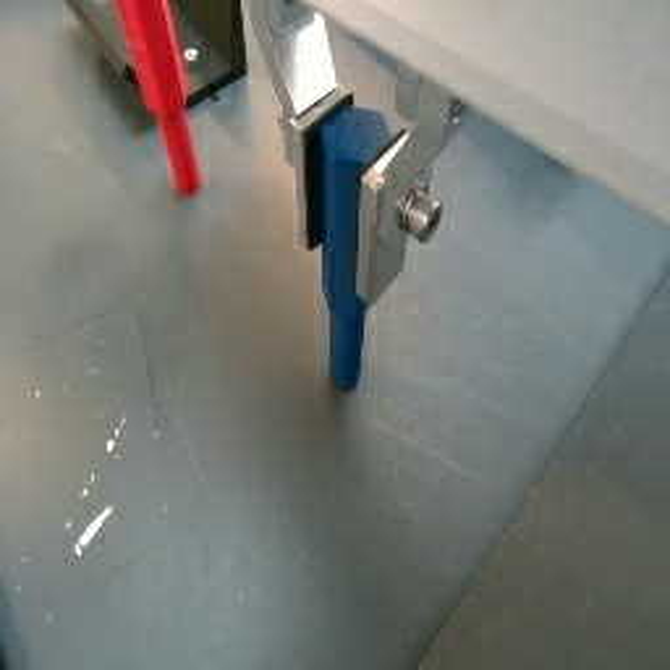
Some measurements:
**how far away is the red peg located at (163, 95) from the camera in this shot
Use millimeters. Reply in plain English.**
Seen from the camera, the red peg located at (163, 95) lies at a depth of 202 millimeters.

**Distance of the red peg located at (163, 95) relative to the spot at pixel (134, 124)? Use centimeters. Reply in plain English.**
A string stretched from the spot at pixel (134, 124) to the red peg located at (163, 95) would measure 9.0 centimeters.

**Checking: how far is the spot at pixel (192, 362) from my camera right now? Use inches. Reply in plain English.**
The spot at pixel (192, 362) has a depth from the camera of 8.0 inches.

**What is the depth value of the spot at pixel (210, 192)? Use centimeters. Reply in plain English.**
The estimated depth of the spot at pixel (210, 192) from the camera is 25.2 centimeters.

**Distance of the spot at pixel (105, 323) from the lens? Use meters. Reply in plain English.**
Measured from the camera, the spot at pixel (105, 323) is 0.212 meters away.

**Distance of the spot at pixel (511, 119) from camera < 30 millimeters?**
no

